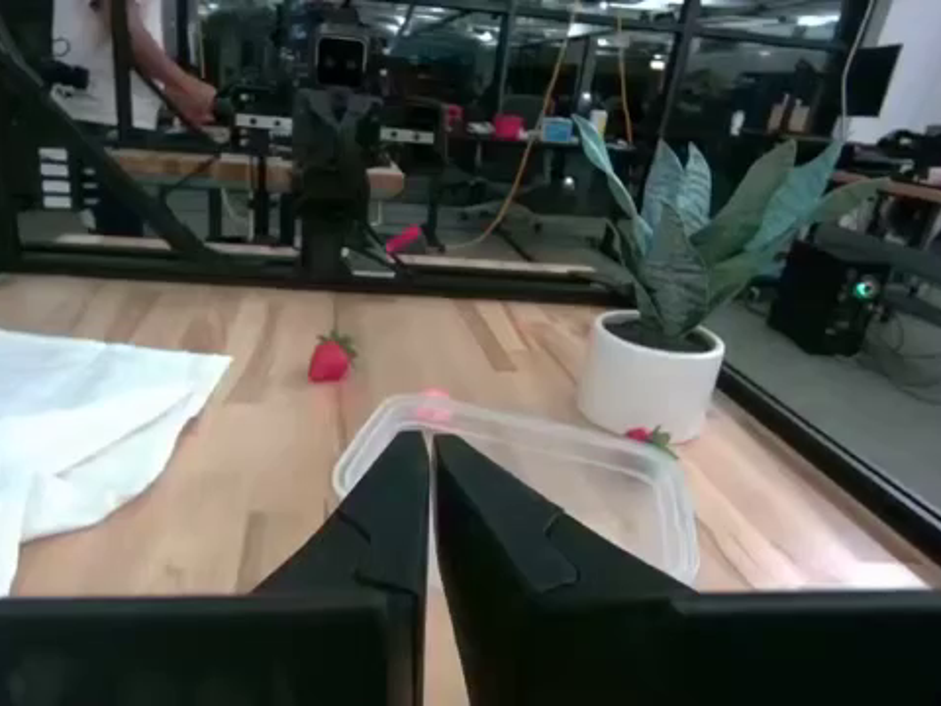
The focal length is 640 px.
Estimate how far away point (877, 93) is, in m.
3.696
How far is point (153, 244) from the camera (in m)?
0.795
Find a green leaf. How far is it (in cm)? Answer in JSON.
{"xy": [671, 273], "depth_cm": 44.8}
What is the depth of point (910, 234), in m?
3.505
